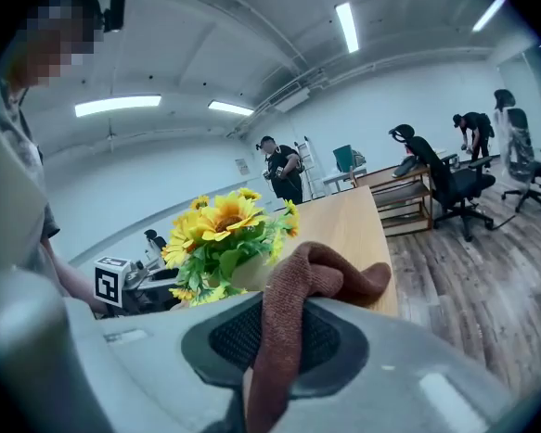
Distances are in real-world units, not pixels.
How long would a straight line from the spot at pixel (344, 108) to the spot at pixel (256, 187) be?
The real-world distance between the spot at pixel (344, 108) and the spot at pixel (256, 187) is approximately 3.55m.

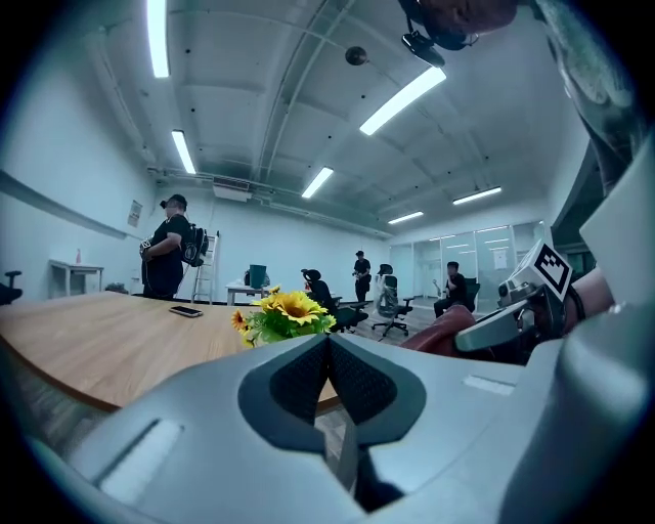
How long would a straight line from the spot at pixel (245, 252) to the spot at pixel (448, 177) be?
The real-world distance between the spot at pixel (245, 252) and the spot at pixel (448, 177) is approximately 6.10m.

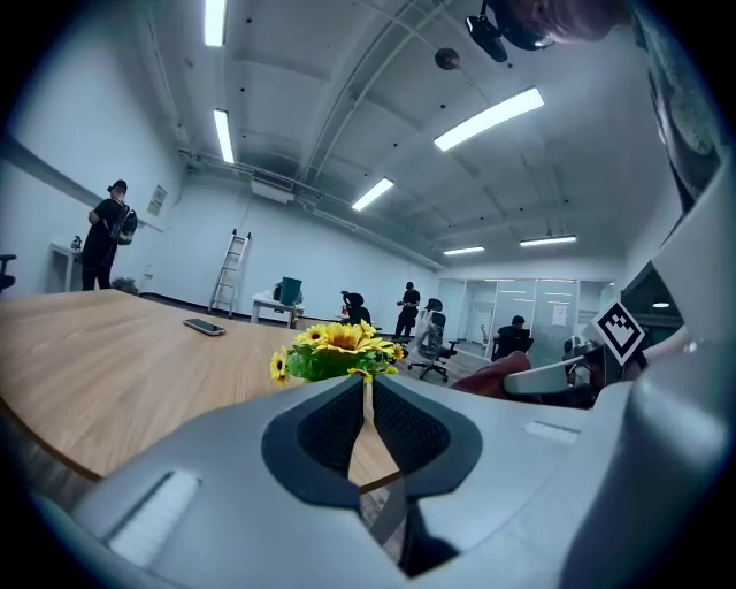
How long would a straight line from the spot at pixel (344, 275) to the spot at pixel (324, 261) be?
The real-world distance between the spot at pixel (344, 275) and the spot at pixel (324, 261) is approximately 0.64m.

